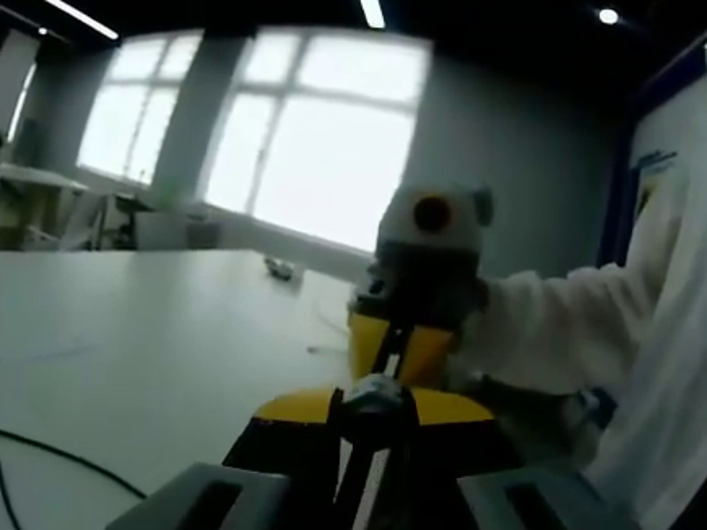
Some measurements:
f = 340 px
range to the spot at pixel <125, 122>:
290.5 cm
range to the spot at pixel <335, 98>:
248.0 cm
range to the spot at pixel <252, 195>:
268.9 cm
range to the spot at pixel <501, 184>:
222.8 cm
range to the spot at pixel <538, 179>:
215.9 cm
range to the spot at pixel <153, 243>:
143.2 cm
